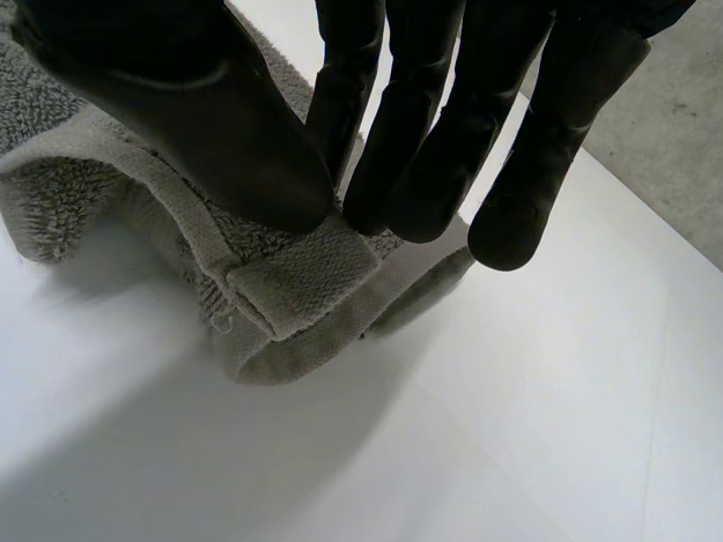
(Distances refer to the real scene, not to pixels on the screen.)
Let me check the distance from pixel column 178, row 245 to pixel column 460, row 339. Answer: approximately 0.154 meters
With pixel column 515, row 422 as zero, what's the depth of pixel column 465, row 277? Answer: approximately 0.051 meters
How long would a straight line from pixel column 443, row 310 to pixel column 691, row 153 be? Answer: approximately 0.511 meters
Checking: how far is pixel column 208, row 421 from pixel column 465, row 277? Answer: approximately 0.181 meters
Pixel column 691, row 153 — depth? Answer: approximately 0.570 meters
Which one's further back, pixel column 208, row 421 or pixel column 443, row 310? Answer: pixel column 443, row 310
Answer this for the image: pixel column 460, row 339 closer to the camera than pixel column 178, row 245? Yes or no? Answer: no
